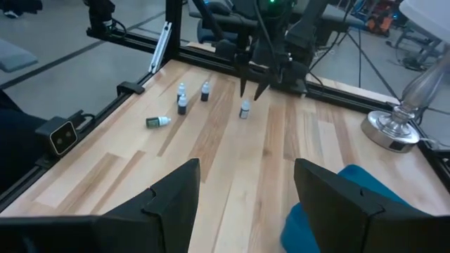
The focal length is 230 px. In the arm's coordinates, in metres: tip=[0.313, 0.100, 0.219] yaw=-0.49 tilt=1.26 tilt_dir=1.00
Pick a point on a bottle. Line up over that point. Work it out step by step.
Bottle: pixel (155, 122)
Going straight down, the gripper lands: below the picture
Error right in the picture ≈ -0.102 m
Error up in the picture ≈ 0.285 m
Picture right, in the arm's axes = (cos(yaw), sin(yaw)) = (cos(-0.49), sin(-0.49)) = (0.882, -0.471)
Picture up, in the arm's axes = (-sin(yaw), cos(yaw)) = (0.471, 0.882)
Move = error right * picture right + error up * picture up = -0.102 * (0.882, -0.471) + 0.285 * (0.471, 0.882) = (0.044, 0.299) m
Target = tip + move = (0.313, 0.100) + (0.044, 0.299) = (0.357, 0.399) m
Distance to move = sqrt(0.044^2 + 0.299^2) = 0.302 m
Lined up before the move (within 0.02 m)? 0.302 >= 0.02, so no
